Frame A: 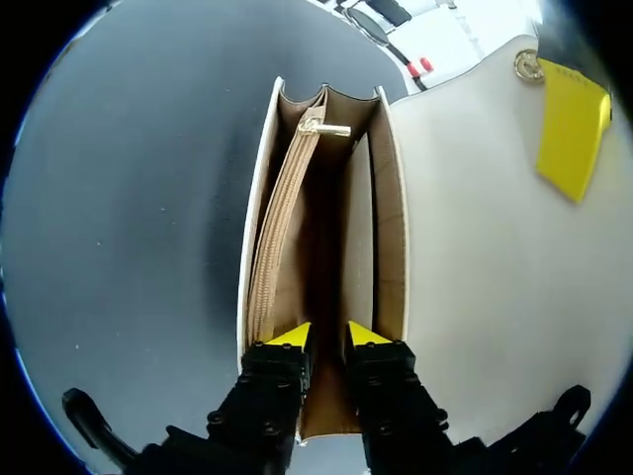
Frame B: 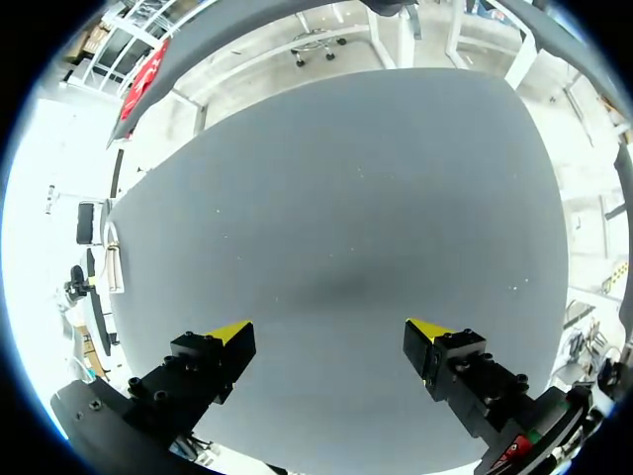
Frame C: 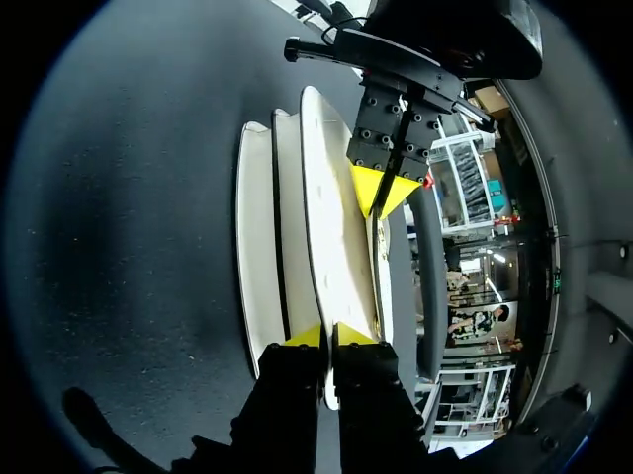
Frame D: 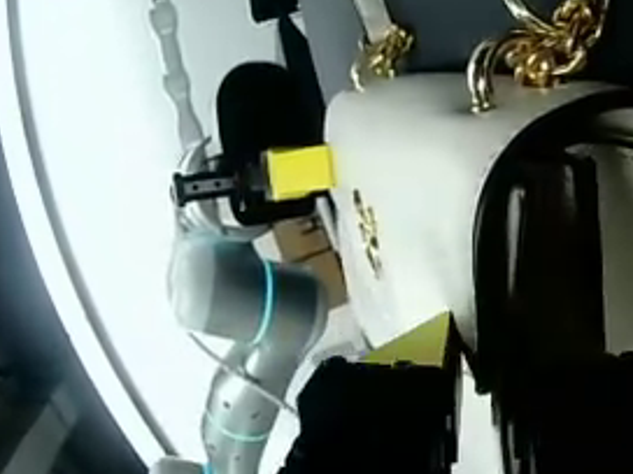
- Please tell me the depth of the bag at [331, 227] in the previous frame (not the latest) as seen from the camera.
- 4.6 in
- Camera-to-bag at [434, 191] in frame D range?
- 4.3 in
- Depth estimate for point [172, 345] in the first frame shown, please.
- 5.0 in
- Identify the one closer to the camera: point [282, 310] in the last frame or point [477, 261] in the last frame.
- Point [477, 261] in the last frame
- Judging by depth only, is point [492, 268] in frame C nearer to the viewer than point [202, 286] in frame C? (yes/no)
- No
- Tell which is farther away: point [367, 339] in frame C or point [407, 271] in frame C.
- Point [407, 271] in frame C
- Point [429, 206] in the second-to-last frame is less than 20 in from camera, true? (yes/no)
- No
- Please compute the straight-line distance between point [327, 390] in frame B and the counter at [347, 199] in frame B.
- 9.2 in
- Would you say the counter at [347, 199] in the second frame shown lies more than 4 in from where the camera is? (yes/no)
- Yes
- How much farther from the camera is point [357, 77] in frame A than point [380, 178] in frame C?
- 6.2 in
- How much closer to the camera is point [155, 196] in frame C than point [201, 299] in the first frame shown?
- 2.6 in
